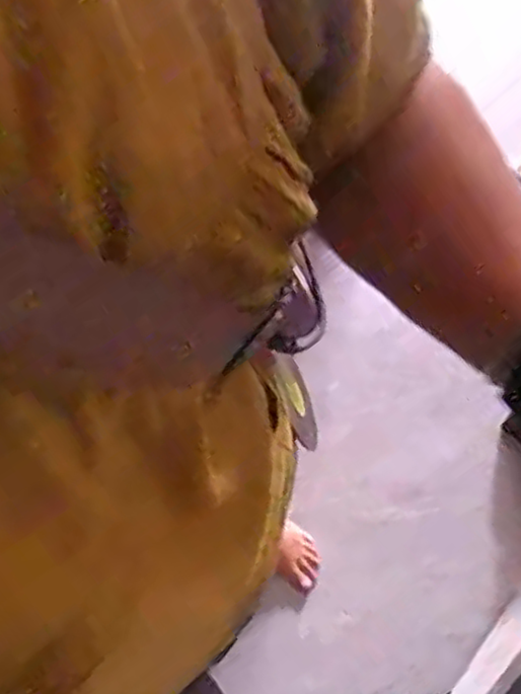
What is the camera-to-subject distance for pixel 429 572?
42.66 inches

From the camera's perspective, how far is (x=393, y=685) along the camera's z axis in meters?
1.022

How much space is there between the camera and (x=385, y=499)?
116.3cm

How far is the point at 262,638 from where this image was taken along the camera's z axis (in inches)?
43.95

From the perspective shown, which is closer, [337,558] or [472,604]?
[472,604]

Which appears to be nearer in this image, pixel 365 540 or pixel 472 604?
pixel 472 604

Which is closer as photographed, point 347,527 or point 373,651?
point 373,651

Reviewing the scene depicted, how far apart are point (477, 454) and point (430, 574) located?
0.665 ft

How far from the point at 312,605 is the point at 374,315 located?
1.616ft

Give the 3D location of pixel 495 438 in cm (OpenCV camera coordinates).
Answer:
(36.2, 14.1, 109.7)

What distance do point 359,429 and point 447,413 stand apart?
0.495 ft

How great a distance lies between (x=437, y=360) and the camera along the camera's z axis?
1.162 meters

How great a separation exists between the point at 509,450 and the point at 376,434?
0.220 meters

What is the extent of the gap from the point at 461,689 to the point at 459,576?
0.165 meters

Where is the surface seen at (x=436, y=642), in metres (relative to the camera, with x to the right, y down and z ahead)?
(0.264, 0.444, 1.032)

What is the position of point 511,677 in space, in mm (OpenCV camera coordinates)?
(254, 334, 687)

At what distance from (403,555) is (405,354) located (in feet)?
1.079

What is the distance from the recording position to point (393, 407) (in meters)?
1.190

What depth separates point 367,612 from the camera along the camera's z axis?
1096mm

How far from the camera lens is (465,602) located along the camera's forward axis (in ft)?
3.408

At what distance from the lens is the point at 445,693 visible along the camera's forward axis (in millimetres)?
987
